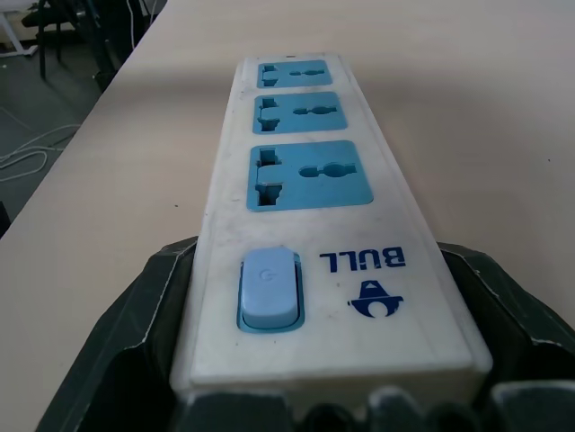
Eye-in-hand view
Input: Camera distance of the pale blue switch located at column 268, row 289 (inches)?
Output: The depth is 2.6 inches.
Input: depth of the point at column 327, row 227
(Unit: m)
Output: It's roughly 0.081 meters from the lens.
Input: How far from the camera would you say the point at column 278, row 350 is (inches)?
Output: 2.4 inches.
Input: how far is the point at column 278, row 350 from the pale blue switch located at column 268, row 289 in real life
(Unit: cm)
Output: Just about 1.1 centimeters.
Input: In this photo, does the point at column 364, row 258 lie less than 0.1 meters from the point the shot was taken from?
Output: Yes.
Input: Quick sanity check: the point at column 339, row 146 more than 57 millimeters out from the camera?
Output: Yes.
